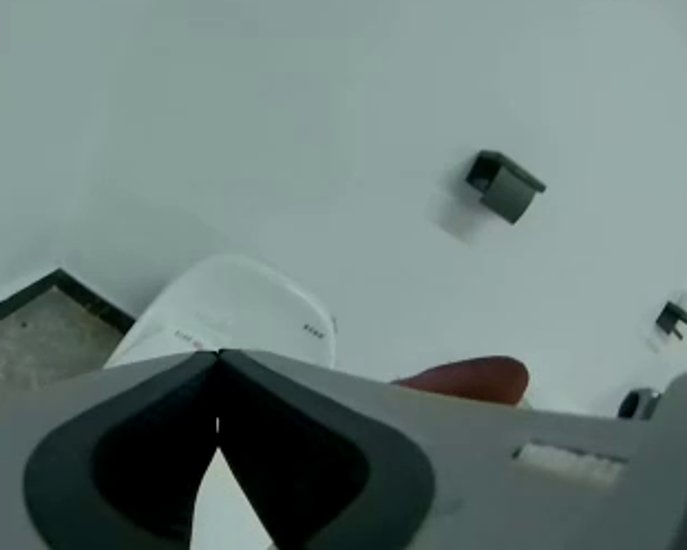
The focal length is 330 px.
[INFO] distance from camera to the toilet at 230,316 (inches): 27
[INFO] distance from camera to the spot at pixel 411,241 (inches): 40
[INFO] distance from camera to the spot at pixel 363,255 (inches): 40
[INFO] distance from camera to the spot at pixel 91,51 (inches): 21
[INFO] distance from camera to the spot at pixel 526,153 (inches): 38
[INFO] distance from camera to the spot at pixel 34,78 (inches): 16
